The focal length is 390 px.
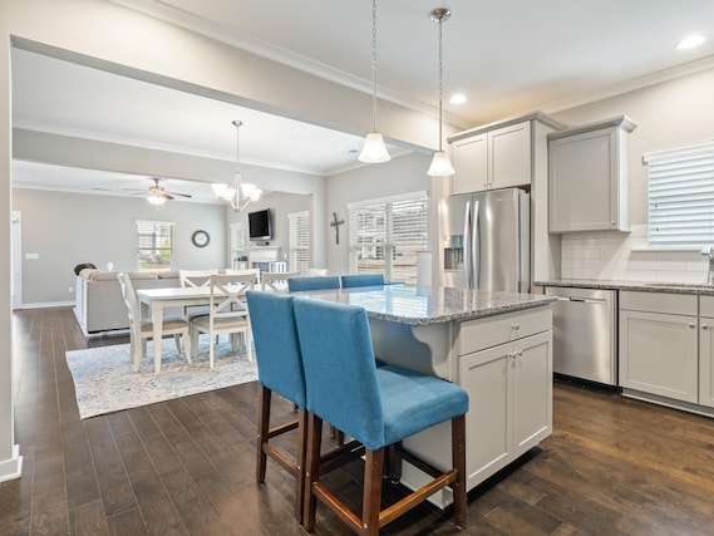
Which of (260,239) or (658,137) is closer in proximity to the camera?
(658,137)

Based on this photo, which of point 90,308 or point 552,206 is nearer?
point 552,206

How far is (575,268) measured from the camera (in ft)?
12.1

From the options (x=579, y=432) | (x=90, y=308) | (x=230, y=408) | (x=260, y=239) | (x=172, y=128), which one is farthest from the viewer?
(x=260, y=239)

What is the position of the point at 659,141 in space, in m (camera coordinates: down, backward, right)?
(-1.08, -3.19, 2.58)

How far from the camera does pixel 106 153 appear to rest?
4.85 metres

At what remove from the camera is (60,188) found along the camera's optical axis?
8.76 m

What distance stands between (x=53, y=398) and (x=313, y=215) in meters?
4.68

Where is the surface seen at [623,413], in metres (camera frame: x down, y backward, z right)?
(1.04, -2.69, 1.90)

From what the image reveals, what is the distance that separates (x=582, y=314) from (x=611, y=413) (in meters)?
0.80

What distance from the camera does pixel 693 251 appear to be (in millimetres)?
3025

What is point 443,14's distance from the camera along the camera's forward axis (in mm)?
2454

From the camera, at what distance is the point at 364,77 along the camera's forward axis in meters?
3.27

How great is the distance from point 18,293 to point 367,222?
773 cm

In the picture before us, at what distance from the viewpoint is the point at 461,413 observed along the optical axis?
5.10 feet

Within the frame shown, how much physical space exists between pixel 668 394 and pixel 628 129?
2.19 meters

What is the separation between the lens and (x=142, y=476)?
6.76ft

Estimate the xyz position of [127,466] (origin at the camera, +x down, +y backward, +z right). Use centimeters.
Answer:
(109, -217, -126)

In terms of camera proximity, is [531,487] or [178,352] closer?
[531,487]

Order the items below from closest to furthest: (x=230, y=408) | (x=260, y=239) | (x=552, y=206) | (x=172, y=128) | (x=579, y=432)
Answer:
(x=579, y=432)
(x=230, y=408)
(x=552, y=206)
(x=172, y=128)
(x=260, y=239)

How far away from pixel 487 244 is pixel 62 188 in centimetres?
944

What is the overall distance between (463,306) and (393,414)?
1.97 feet

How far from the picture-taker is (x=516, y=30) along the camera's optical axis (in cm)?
264
